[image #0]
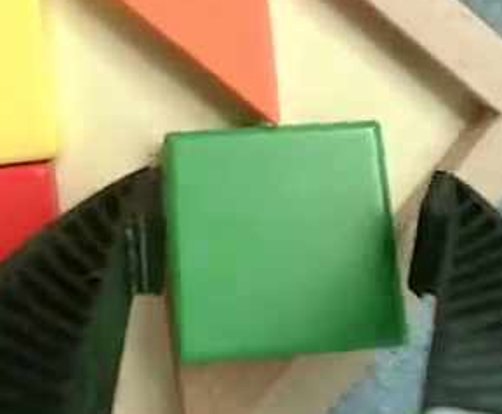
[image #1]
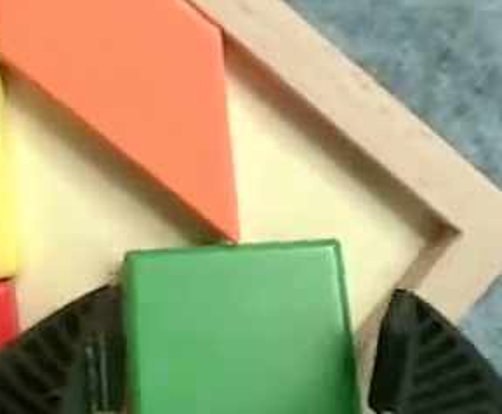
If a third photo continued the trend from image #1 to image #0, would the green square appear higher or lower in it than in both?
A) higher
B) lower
A)
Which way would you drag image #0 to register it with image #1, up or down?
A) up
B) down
B)
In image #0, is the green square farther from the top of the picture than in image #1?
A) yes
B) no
B)
